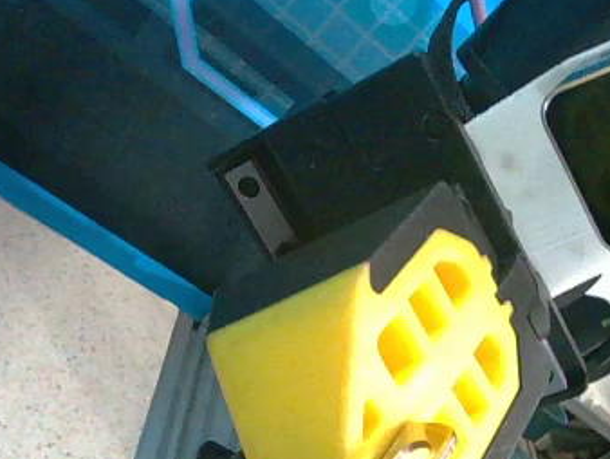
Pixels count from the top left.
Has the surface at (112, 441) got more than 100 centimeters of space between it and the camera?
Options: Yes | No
No

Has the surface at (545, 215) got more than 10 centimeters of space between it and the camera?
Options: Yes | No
Yes

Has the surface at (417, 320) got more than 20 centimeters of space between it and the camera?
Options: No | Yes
No

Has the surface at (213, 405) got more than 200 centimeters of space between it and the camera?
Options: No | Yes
No

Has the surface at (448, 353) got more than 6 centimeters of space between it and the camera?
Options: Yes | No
Yes

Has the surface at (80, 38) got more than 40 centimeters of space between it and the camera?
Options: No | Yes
Yes

